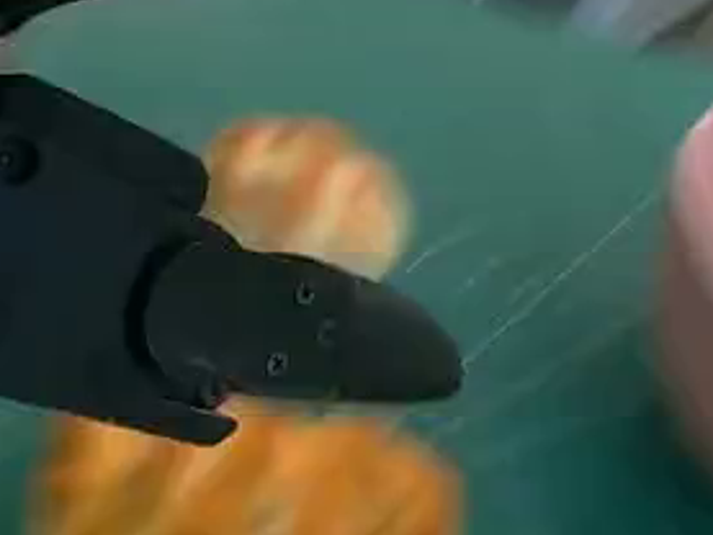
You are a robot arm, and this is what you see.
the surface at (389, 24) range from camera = 51.6 cm.
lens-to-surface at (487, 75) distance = 51.2 cm.
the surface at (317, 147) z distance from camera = 33.7 cm.
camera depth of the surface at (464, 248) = 41.6 cm.
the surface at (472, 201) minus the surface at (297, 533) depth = 18.8 cm.
